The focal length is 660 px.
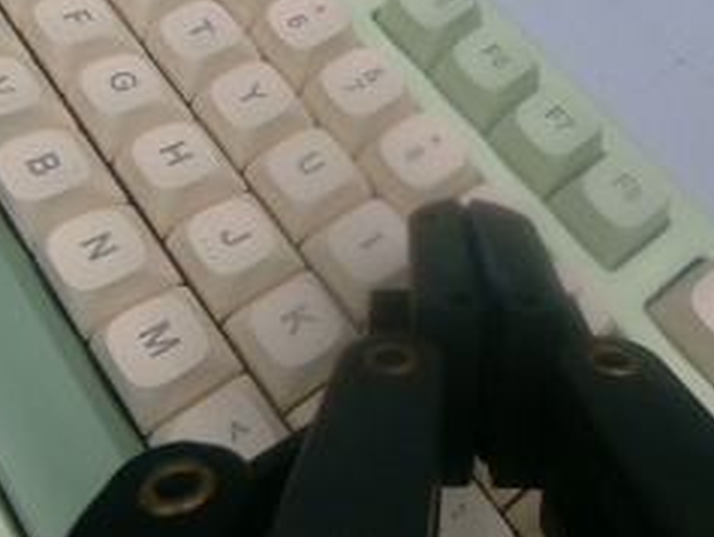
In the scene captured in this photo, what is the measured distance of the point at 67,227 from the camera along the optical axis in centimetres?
10.9

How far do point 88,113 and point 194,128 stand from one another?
0.064 feet

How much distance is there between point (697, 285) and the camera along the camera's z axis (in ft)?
0.372

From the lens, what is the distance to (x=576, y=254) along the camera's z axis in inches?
4.76

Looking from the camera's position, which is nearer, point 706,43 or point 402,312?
point 402,312

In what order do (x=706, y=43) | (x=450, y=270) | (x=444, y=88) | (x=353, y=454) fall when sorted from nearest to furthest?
(x=353, y=454)
(x=450, y=270)
(x=444, y=88)
(x=706, y=43)

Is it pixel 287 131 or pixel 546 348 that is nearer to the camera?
pixel 546 348

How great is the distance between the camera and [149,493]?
0.059 meters

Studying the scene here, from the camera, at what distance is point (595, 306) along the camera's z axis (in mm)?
105

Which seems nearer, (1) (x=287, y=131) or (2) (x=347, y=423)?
(2) (x=347, y=423)

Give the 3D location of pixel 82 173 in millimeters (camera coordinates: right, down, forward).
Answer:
(-46, -16, 115)

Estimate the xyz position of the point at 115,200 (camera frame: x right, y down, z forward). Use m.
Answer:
(-0.041, -0.012, 0.116)

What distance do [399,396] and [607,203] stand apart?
0.073 meters

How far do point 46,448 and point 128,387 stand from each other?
1.3 cm

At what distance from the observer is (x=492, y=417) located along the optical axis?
0.249 ft

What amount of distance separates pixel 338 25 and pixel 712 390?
0.325 ft

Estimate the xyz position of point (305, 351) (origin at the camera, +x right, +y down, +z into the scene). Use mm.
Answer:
(-8, 13, 105)

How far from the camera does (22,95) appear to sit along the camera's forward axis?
120 millimetres

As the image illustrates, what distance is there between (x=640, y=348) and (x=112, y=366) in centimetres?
7.5

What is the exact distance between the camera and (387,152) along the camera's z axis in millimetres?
121

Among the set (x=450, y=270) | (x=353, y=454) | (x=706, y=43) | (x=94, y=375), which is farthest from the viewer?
(x=706, y=43)

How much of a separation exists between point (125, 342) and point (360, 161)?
0.052 metres

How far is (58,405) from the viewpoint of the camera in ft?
0.324
